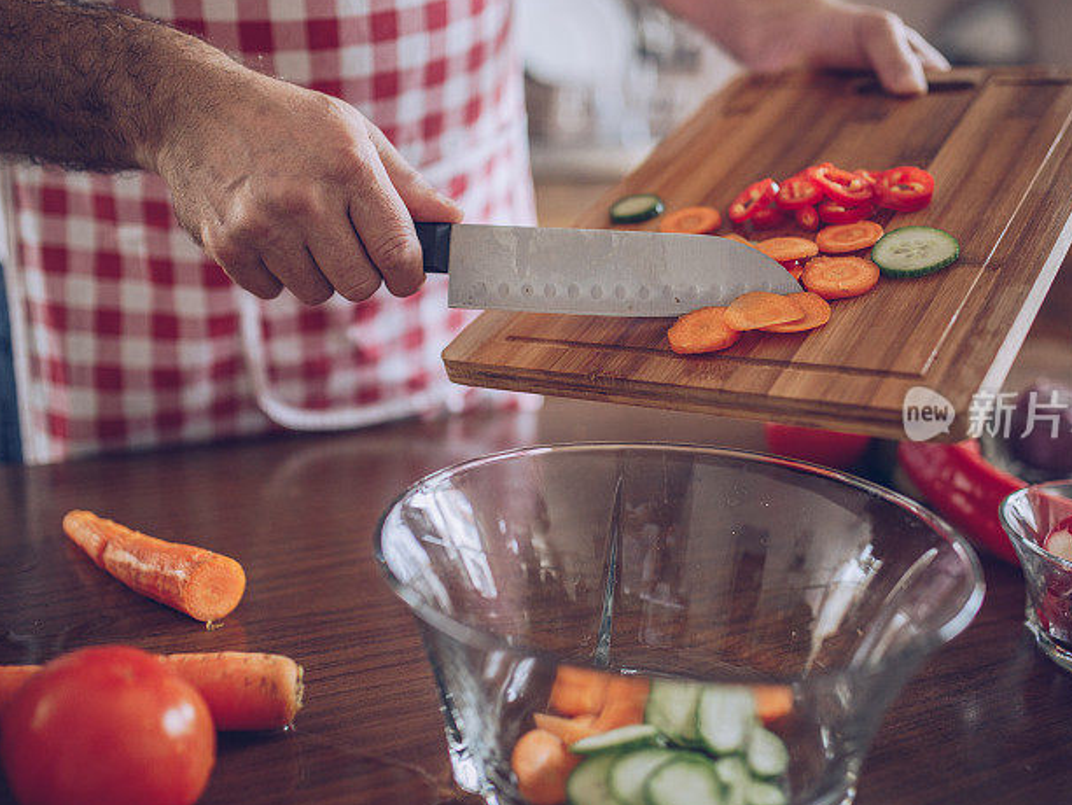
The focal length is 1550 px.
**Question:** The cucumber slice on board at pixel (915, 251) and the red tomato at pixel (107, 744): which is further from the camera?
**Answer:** cucumber slice on board

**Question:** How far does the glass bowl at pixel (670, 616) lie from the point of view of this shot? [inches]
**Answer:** 26.1

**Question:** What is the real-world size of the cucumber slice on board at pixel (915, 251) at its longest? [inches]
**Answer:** 1.5

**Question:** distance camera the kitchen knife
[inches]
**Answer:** 27.0

